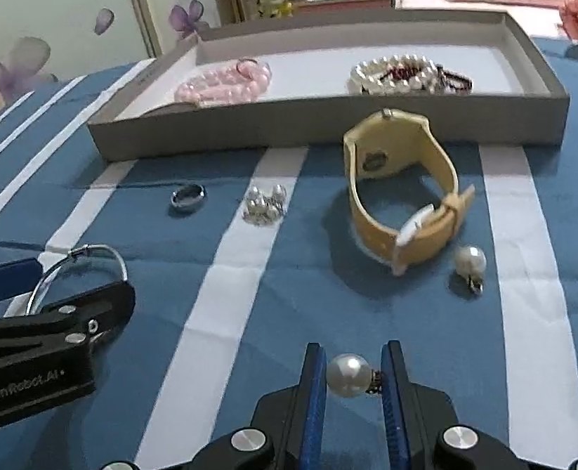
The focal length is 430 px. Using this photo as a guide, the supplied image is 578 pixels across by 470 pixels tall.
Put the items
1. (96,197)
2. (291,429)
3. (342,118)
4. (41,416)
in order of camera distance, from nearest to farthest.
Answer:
(291,429)
(41,416)
(342,118)
(96,197)

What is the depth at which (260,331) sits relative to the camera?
172 mm

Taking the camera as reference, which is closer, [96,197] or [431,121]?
[431,121]

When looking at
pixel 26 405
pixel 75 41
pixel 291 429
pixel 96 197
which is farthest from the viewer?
pixel 75 41

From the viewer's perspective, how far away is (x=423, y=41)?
36.9 cm

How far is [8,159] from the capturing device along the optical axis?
39.6 cm

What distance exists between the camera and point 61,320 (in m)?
0.14

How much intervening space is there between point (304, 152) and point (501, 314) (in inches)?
6.10

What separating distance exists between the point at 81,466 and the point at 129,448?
25 millimetres

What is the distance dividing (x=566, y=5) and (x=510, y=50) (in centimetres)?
126.5

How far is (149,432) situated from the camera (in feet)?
0.48

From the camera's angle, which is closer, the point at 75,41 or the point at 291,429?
the point at 291,429

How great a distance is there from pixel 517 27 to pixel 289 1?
72.89 inches

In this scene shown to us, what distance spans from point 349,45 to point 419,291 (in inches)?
12.00

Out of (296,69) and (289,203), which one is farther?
(296,69)

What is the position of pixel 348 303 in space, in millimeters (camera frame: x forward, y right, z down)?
(172, 24, 28)

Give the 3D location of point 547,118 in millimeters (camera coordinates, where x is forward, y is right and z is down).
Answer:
(208, 144, -68)

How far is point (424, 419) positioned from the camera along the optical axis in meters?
0.08

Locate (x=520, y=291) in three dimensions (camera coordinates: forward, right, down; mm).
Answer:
(156, 93, 23)

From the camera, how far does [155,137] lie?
0.29 metres

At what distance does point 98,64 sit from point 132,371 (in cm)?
141.9

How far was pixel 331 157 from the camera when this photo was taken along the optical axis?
25.2cm

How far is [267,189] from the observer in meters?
0.24
